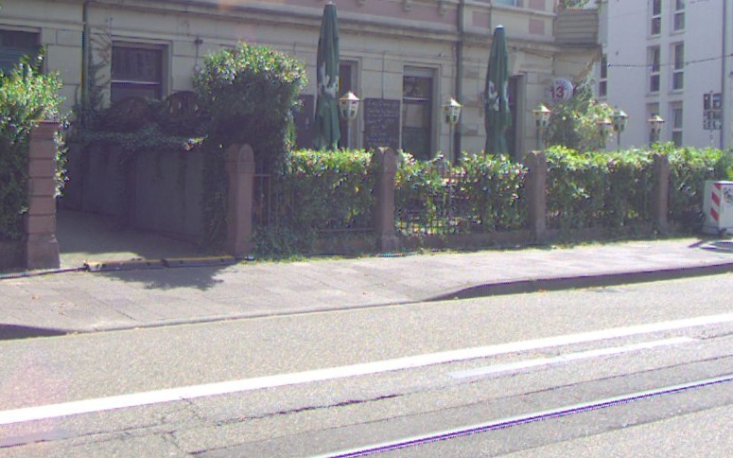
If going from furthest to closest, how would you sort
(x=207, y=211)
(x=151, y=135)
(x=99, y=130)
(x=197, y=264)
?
1. (x=99, y=130)
2. (x=151, y=135)
3. (x=207, y=211)
4. (x=197, y=264)

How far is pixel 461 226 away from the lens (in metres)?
15.4

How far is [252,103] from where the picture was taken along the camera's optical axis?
12155 mm

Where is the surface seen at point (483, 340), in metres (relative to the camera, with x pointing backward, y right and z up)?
(-7.92, 0.90, -0.85)

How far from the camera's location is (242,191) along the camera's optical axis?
12377mm

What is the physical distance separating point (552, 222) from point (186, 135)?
705 centimetres

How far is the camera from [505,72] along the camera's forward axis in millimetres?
25419

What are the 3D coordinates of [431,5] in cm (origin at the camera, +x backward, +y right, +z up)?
(-2313, 153, 523)

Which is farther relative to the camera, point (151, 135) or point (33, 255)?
point (151, 135)

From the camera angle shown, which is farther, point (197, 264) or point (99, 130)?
point (99, 130)

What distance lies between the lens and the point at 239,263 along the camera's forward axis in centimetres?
1164

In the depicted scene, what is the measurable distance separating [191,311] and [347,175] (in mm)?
5315

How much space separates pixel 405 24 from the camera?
22269 millimetres

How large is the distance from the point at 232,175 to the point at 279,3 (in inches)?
340

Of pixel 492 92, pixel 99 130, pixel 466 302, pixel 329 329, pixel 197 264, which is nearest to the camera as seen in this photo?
pixel 329 329

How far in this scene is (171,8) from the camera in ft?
59.5

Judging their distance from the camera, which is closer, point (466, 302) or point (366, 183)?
point (466, 302)

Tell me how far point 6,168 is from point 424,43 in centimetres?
1447

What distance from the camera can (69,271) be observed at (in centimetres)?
1011

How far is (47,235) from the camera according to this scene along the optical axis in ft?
34.4

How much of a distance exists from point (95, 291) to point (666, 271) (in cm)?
832

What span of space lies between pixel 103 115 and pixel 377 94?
7.33 metres

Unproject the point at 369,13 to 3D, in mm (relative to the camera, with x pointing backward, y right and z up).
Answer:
(-21697, 31, 4768)
